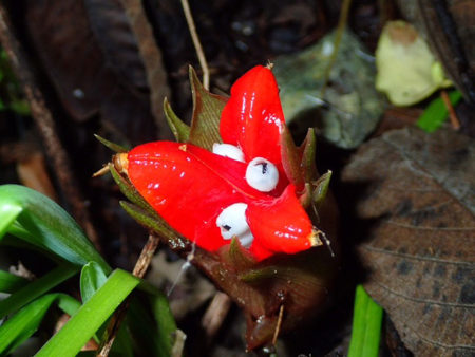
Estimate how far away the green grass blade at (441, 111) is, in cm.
28.0
